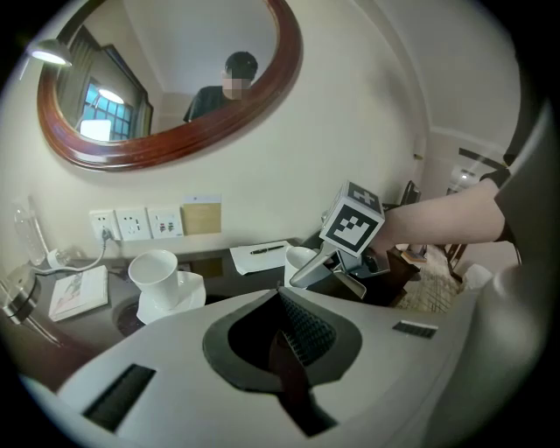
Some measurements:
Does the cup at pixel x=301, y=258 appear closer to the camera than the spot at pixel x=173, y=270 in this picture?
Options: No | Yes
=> No
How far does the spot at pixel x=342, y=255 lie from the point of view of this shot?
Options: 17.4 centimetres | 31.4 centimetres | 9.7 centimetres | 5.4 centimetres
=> 17.4 centimetres
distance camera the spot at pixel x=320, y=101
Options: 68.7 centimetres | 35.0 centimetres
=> 35.0 centimetres
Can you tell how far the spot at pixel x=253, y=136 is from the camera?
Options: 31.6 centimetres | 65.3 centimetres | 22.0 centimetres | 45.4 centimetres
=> 31.6 centimetres
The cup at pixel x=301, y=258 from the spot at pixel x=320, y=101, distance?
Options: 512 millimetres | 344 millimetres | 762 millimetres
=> 512 millimetres
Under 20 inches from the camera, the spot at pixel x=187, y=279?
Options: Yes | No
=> Yes
